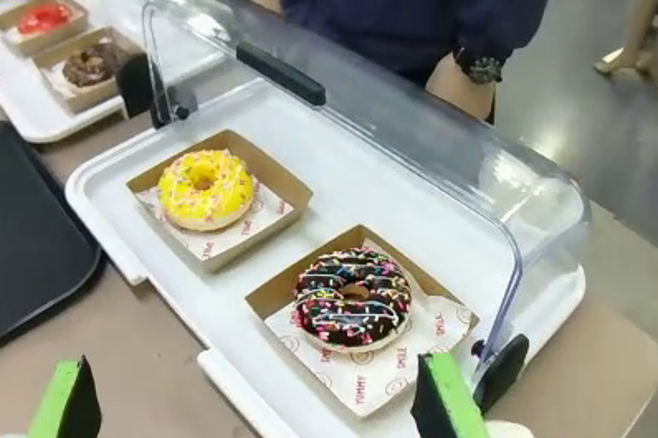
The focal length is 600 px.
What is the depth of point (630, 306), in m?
1.46
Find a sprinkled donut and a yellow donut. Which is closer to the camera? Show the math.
Sprinkled donut: at (352, 296), depth ~ 45.8 cm
Yellow donut: at (205, 189), depth ~ 57.7 cm
Compare the depths: 45.8 < 57.7
Closer: sprinkled donut
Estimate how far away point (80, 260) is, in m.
0.55
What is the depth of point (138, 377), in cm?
45.7
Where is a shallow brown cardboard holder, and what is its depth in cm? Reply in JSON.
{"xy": [265, 167], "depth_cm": 60.1}
